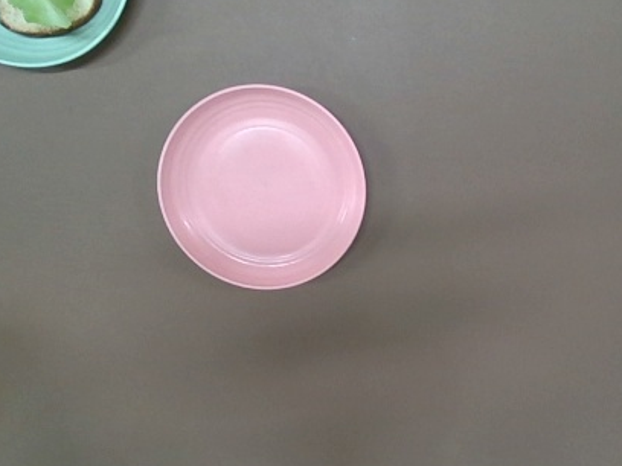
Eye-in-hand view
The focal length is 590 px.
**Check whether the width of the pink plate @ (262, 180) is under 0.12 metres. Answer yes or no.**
No

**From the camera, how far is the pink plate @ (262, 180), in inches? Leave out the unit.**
23.1

